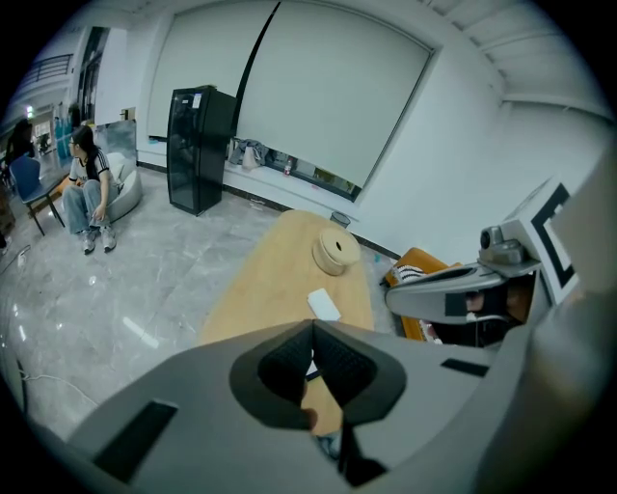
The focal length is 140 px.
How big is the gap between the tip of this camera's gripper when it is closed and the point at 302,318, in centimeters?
33.0

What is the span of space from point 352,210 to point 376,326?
125.3cm

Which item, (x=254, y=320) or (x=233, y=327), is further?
(x=254, y=320)

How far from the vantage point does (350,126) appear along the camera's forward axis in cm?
121.6

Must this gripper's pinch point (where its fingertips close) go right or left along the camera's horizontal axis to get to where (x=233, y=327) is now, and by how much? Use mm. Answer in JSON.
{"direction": "left", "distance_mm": 195}

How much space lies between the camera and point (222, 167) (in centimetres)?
118.9

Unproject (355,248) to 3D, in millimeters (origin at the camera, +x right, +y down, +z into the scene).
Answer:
(201, 1, 610)

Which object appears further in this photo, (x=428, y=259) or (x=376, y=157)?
(x=376, y=157)

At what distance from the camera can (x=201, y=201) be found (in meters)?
1.113

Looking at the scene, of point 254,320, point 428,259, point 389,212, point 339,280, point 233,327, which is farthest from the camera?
point 389,212

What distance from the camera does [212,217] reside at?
1222 millimetres

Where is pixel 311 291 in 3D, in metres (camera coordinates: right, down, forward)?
(0.011, 0.150, 0.486)

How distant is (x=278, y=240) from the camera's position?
0.617 m

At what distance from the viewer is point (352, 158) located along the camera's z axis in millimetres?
1403

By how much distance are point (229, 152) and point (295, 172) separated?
2.682 feet

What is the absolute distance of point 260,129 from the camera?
1362 mm

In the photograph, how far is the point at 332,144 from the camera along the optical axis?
1355 millimetres

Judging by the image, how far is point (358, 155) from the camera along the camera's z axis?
1.372 metres

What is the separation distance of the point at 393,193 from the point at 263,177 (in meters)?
1.451

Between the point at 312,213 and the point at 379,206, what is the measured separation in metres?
1.011

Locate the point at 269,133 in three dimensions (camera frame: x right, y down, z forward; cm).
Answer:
(-44.7, -131.0, 138.0)

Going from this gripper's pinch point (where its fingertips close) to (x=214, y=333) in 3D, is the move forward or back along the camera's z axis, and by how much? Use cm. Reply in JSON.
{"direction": "forward", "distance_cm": 17.3}

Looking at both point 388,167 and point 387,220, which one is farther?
point 387,220

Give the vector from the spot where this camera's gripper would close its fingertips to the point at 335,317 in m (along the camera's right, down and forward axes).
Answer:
(0.070, 0.155, 0.295)

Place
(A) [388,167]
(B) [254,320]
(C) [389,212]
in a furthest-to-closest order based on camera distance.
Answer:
(C) [389,212] > (A) [388,167] > (B) [254,320]

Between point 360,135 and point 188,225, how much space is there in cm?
186.1

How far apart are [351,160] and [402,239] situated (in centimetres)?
118.9
